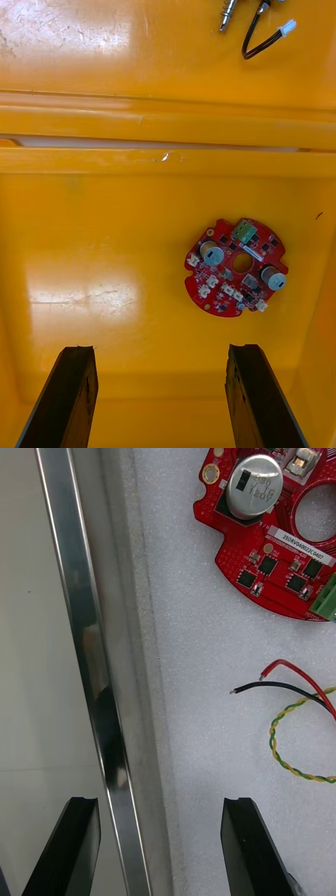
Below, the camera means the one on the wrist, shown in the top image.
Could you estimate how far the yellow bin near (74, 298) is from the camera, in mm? 270 millimetres from the camera.
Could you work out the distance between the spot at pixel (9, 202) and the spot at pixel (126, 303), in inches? Roughly 5 inches.
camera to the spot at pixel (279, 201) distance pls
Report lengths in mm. It's roughly 245 millimetres from the lens.
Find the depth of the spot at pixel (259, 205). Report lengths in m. Approximately 0.24 metres.
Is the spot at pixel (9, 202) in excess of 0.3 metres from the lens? no
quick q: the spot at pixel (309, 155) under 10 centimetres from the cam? no
